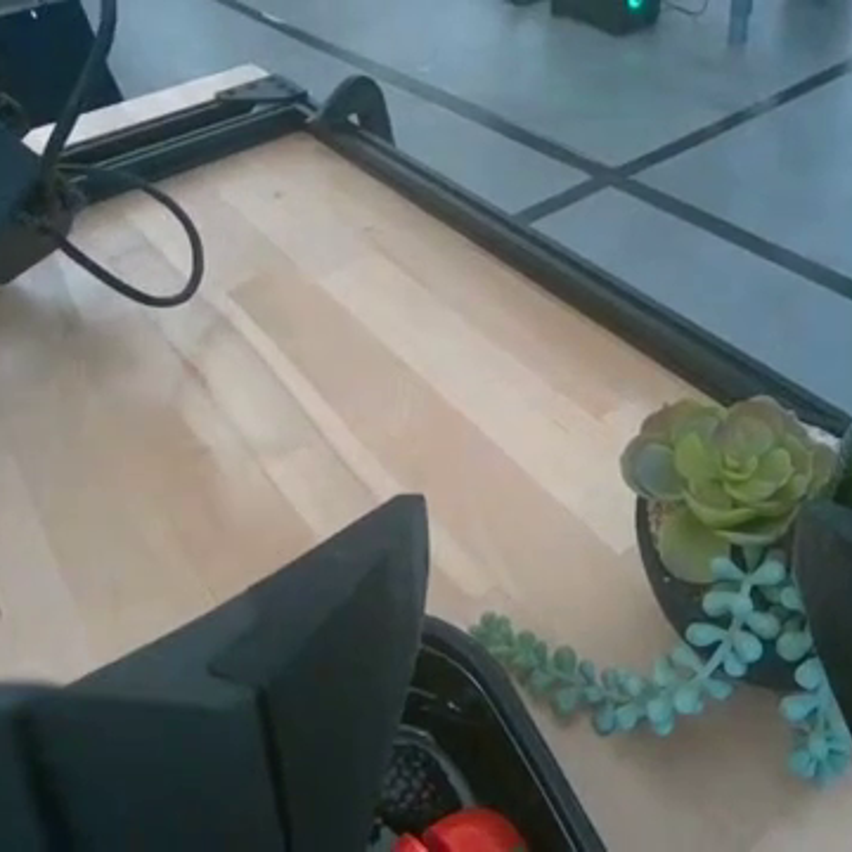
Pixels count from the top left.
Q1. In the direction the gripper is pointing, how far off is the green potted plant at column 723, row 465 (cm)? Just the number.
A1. 13.4

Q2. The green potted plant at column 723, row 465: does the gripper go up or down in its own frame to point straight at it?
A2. down

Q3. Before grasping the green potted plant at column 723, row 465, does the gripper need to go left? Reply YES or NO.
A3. NO.

